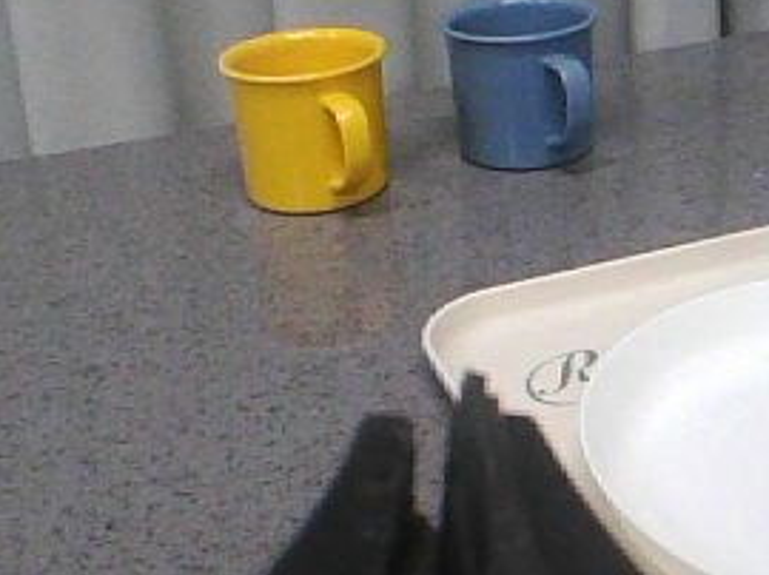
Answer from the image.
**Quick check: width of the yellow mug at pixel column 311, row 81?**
0.066 m

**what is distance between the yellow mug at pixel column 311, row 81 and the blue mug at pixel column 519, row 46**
0.099 m

